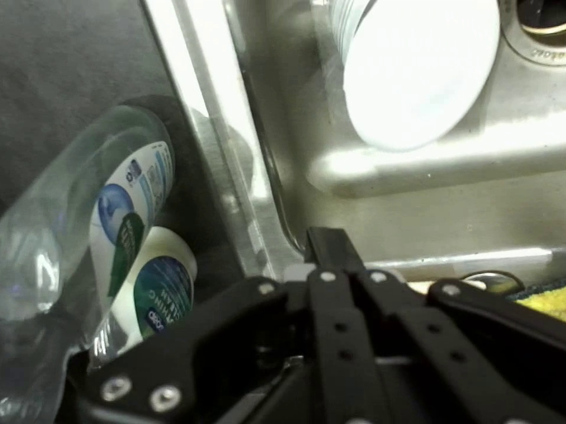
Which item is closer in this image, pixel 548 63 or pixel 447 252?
pixel 447 252

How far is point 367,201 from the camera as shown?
39.7cm

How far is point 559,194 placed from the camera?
1.143ft

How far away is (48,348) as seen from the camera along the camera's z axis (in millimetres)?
152

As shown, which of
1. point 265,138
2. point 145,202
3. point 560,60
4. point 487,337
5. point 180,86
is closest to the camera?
point 487,337

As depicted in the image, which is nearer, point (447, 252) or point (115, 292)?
point (115, 292)

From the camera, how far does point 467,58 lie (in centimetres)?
16.0

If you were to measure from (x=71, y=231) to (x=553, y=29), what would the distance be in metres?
0.385

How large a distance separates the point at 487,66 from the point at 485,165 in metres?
0.251

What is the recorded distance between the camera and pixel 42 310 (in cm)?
15.3

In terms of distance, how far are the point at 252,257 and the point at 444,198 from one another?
6.69 inches

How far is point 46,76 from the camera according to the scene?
0.857ft

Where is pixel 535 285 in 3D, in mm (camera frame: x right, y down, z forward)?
(179, 53, 322)

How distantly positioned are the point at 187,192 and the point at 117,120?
0.079 m

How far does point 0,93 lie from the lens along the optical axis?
26.9cm

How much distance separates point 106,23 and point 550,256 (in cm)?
32.4

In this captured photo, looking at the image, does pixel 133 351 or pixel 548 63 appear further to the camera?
pixel 548 63

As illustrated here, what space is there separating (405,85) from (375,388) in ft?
0.403

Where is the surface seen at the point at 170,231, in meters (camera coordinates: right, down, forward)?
(-0.086, 0.015, 0.324)

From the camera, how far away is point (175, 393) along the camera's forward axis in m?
0.083

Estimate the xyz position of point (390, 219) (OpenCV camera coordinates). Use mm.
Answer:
(88, 6, 368)

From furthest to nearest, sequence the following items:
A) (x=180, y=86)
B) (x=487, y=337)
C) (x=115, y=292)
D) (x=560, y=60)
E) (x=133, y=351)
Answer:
(x=560, y=60), (x=180, y=86), (x=115, y=292), (x=487, y=337), (x=133, y=351)

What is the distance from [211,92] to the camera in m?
0.257
